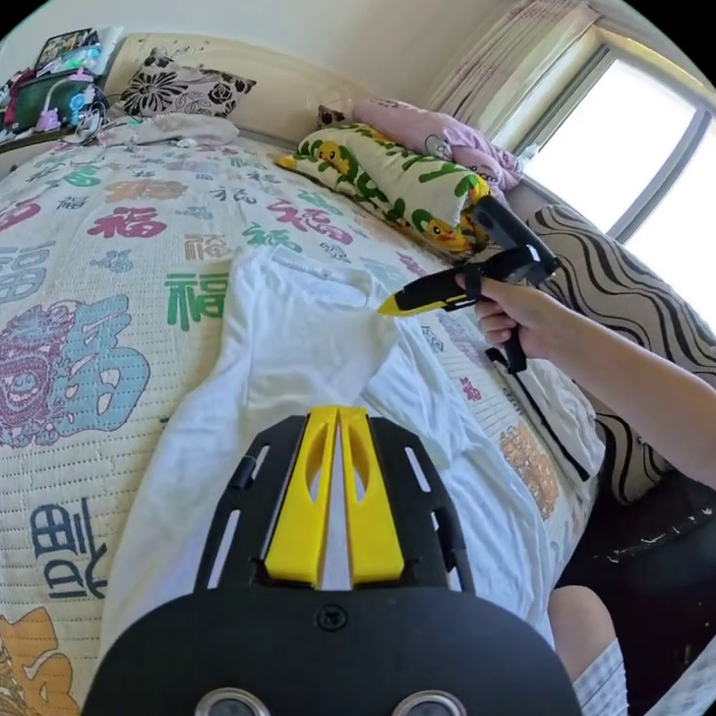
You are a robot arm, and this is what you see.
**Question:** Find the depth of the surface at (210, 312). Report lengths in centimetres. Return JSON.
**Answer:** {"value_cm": 27.2}

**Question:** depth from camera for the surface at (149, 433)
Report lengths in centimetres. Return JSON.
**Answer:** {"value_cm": 16.2}

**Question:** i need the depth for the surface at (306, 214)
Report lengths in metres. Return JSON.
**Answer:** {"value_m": 0.612}

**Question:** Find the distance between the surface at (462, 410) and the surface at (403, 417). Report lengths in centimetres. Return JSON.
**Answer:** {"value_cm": 11.5}

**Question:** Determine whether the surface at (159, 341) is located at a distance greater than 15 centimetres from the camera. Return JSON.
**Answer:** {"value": true}

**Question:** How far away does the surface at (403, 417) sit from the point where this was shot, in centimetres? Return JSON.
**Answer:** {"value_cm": 29.2}

